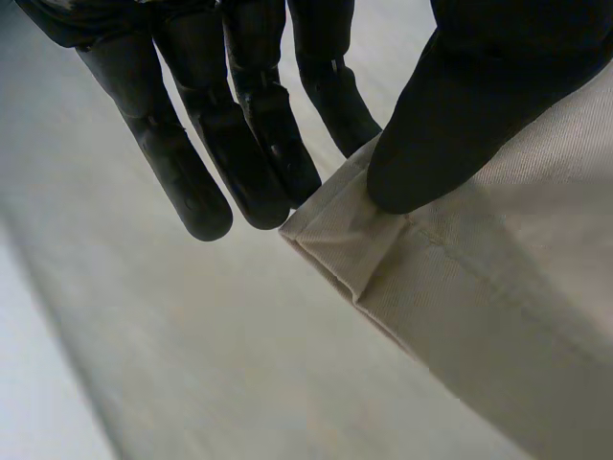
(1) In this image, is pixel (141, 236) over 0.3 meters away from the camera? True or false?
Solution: True.
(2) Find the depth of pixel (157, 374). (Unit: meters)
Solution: 0.577 meters.
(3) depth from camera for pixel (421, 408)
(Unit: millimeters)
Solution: 524 millimeters.
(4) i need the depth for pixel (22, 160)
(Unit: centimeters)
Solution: 69.7 centimeters.
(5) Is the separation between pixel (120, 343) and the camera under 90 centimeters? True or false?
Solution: True.
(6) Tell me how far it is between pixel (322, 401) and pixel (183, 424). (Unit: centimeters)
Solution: 20.8 centimeters.
